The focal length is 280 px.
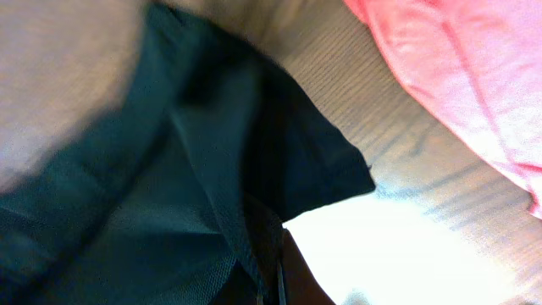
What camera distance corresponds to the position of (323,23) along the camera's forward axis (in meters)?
0.256

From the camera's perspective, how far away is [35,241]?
13.82 inches

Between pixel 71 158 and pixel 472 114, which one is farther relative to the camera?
pixel 71 158

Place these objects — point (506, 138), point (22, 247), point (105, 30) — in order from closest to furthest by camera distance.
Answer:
point (506, 138) → point (105, 30) → point (22, 247)

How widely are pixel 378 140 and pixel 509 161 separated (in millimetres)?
119

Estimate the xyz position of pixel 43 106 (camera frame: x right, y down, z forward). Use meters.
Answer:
(-0.262, -0.052, 0.317)

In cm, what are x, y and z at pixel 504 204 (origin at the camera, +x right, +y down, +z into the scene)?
(23.0, 5.2, 26.6)

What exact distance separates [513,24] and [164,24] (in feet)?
1.034

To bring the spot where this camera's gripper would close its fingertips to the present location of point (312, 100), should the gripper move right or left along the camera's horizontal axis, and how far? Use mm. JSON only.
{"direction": "right", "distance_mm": 43}

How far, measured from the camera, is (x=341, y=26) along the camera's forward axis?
0.254 m

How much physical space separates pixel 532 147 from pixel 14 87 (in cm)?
54.3

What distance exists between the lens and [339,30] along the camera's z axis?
255 millimetres

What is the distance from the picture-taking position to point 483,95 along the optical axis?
245 mm

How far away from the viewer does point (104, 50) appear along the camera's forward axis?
0.293 meters

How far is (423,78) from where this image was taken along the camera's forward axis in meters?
0.250

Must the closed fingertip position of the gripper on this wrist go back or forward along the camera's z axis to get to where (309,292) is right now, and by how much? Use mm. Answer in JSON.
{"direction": "back", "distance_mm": 38}

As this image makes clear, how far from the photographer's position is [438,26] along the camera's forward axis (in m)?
0.238

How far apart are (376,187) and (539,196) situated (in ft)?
0.468

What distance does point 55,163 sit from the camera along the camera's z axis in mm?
331

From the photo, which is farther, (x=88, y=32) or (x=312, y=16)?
(x=88, y=32)

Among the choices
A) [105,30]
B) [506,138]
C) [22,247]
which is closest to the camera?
[506,138]

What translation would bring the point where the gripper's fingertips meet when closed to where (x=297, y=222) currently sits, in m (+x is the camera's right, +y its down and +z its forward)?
(0.032, 0.043, 0.206)

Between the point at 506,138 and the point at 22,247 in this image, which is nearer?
the point at 506,138

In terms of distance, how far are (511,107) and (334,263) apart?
0.227 m

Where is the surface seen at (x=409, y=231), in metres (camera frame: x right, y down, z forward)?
(0.147, 0.084, 0.285)

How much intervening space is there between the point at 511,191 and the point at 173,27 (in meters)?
0.370

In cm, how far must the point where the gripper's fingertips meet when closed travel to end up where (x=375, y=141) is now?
21.1
